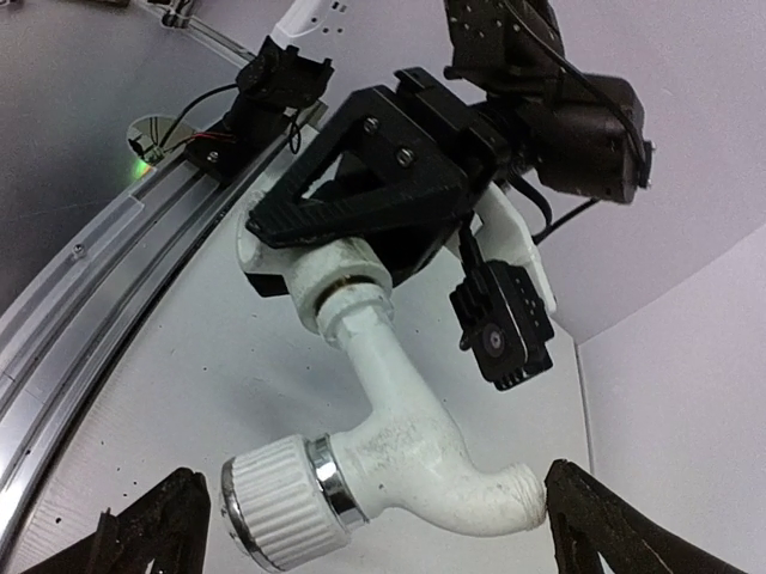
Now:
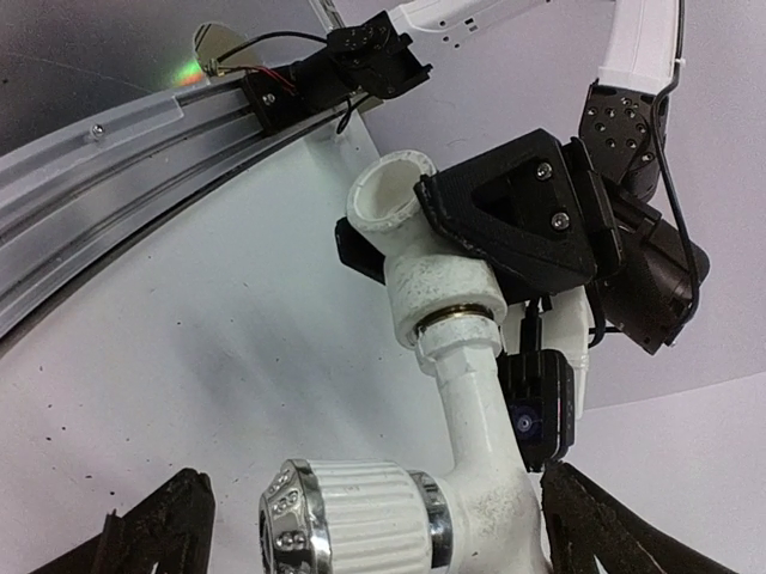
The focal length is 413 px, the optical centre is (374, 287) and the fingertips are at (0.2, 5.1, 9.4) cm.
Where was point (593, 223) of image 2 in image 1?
[449, 134]
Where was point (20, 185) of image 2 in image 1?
[37, 315]
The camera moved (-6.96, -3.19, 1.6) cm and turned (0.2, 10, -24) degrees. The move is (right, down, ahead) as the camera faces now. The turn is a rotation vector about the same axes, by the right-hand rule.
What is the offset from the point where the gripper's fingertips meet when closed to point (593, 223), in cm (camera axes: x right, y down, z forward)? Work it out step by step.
Same point in image 1: (449, 134)
Lens distortion: too large to triangulate
Depth ≈ 15.4 cm
Right of the camera ≈ 9.1 cm
Down from the camera ≈ -2.7 cm
From the fingertips = (right, down, depth) - fingertips = (9.1, -2.7, 15.4) - (0.2, 5.1, 9.4) = (8.9, -7.8, 6.0) cm
Between the fingers? no
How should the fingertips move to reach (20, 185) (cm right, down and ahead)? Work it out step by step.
Same point in image 1: (37, 315)
Lens distortion: too large to triangulate
Depth ≈ 17.9 cm
Right of the camera ≈ -21.2 cm
Down from the camera ≈ -6.1 cm
From the fingertips = (right, down, depth) - fingertips = (-21.2, -6.1, 17.9) - (0.2, 5.1, 9.4) = (-21.4, -11.2, 8.5) cm
Between the fingers? no
